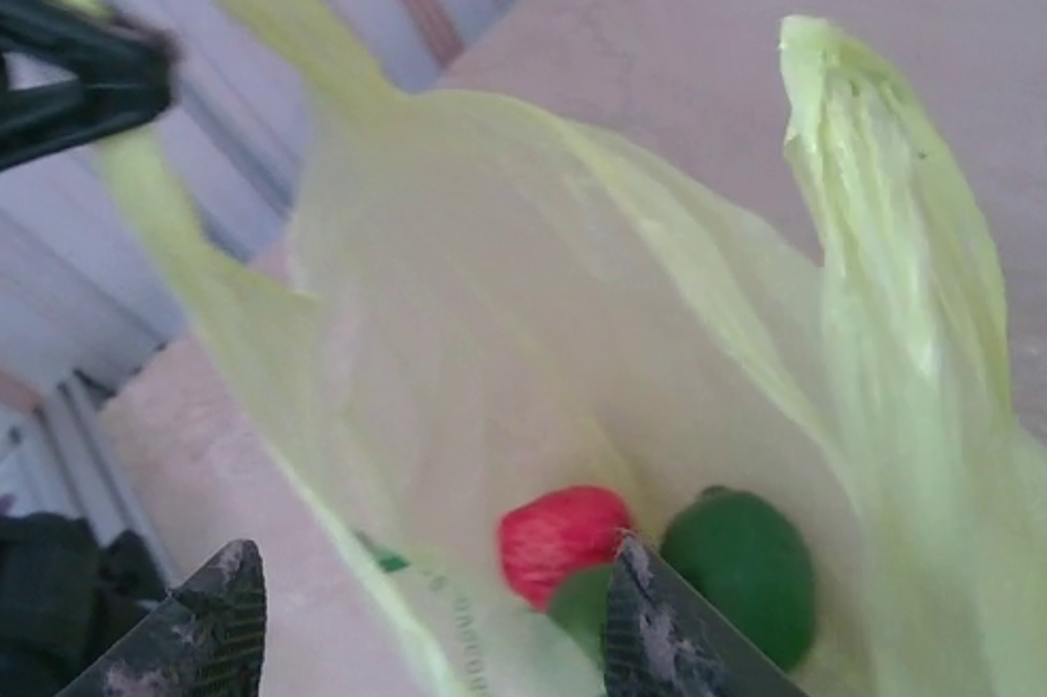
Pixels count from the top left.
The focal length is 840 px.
(1) Work out how long the red fruit at [562, 539] is. Answer in cm.
Solution: About 6.9 cm
(2) I'm curious how wide the red fruit at [562, 539] is. Answer in cm.
Solution: About 4.1 cm
(3) The green fruit at [738, 570] — depth (cm)?
Solution: About 34.8 cm
